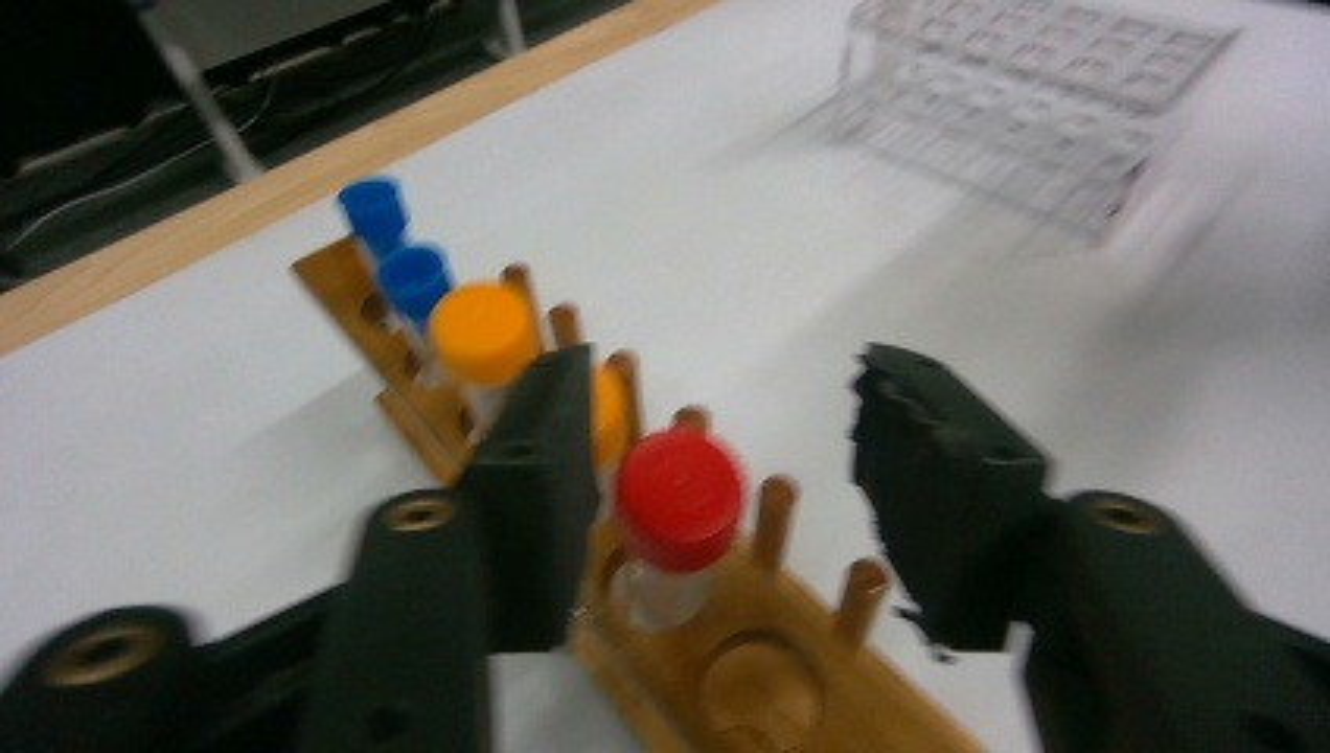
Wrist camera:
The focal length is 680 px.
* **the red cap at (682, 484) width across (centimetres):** 1.8
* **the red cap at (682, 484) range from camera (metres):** 0.104
